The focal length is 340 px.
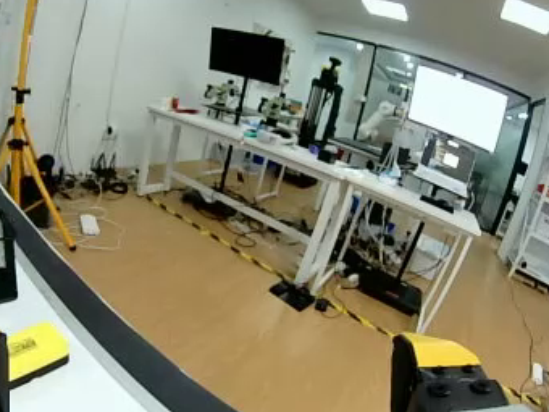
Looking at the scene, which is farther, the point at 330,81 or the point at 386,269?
the point at 330,81

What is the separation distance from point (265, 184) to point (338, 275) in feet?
5.32

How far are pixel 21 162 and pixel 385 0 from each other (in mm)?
4374

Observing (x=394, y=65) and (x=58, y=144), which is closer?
(x=58, y=144)

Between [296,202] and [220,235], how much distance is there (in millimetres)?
1339

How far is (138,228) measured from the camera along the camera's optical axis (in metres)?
2.12

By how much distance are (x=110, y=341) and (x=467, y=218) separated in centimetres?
185.5

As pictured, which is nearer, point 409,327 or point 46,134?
point 409,327

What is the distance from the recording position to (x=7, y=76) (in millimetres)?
1653

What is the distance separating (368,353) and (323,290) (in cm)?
55.9

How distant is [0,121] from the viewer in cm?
173.1

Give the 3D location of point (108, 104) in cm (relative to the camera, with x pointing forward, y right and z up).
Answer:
(258.4, -139.8, 88.5)

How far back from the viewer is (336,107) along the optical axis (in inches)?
167.11

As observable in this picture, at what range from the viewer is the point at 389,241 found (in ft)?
9.22

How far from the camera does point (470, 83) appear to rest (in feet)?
5.54

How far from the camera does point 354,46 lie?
17.543 ft

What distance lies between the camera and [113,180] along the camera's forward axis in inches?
104.11

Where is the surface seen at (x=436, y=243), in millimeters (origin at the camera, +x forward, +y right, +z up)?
(3096, 1627, -369)

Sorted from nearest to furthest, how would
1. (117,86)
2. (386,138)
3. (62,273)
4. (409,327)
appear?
(62,273)
(409,327)
(117,86)
(386,138)

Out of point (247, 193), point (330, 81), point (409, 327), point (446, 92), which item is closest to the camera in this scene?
point (446, 92)

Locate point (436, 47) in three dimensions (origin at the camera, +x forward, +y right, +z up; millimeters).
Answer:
(4674, 2775, 2455)

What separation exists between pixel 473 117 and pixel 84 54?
2.80m

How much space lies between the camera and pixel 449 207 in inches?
69.25
